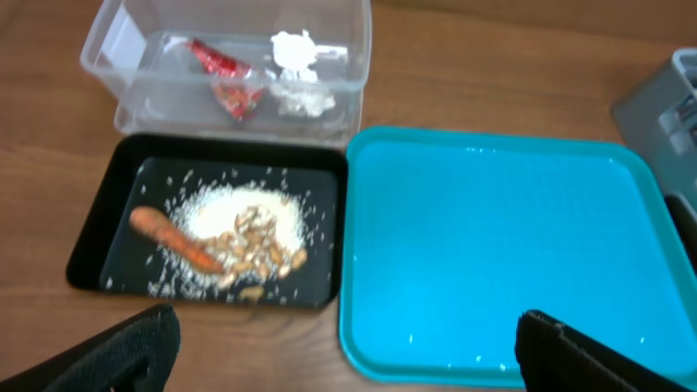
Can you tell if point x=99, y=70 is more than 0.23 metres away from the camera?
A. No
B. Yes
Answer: B
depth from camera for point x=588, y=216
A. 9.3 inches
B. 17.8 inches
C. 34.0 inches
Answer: B
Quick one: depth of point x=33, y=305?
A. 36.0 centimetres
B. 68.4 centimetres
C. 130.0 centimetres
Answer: A
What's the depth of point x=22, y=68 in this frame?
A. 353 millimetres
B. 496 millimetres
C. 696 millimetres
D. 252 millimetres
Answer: B
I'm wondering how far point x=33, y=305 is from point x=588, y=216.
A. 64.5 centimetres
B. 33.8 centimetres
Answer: A
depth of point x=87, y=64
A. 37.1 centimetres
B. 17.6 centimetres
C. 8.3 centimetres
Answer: A
